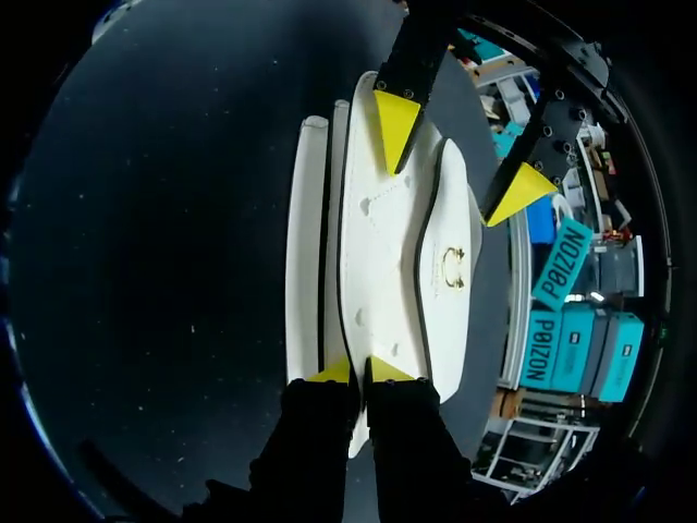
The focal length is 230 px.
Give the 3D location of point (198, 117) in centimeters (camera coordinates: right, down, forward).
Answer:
(-9.3, -8.8, 8.5)

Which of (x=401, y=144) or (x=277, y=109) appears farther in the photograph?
(x=277, y=109)

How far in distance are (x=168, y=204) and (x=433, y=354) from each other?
0.179 m

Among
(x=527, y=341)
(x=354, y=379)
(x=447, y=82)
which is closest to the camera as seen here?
(x=354, y=379)

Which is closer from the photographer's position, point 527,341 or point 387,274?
point 387,274

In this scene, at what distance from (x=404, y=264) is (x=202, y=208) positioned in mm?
113

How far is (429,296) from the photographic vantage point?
13.5 centimetres

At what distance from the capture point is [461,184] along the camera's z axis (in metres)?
0.166

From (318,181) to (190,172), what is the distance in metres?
0.079

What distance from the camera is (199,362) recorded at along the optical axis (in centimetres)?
9.1

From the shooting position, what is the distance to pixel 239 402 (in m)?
0.102

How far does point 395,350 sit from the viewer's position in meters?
0.125

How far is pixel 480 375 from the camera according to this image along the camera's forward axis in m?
0.338

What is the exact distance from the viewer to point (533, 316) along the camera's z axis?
74.0cm

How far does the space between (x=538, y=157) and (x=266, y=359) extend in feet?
0.583

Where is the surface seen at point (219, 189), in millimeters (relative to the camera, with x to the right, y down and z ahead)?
(-74, -43, 99)

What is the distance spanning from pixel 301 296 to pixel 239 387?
65 millimetres

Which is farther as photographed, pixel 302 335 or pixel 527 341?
pixel 527 341

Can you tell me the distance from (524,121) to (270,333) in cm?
328.9

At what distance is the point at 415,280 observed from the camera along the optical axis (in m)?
0.130

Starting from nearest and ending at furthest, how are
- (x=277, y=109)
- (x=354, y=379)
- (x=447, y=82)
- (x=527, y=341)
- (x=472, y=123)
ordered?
1. (x=354, y=379)
2. (x=277, y=109)
3. (x=447, y=82)
4. (x=472, y=123)
5. (x=527, y=341)

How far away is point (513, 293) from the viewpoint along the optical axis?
31.17 inches

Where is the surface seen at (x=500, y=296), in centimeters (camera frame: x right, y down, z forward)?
(27.1, 5.1, 38.8)
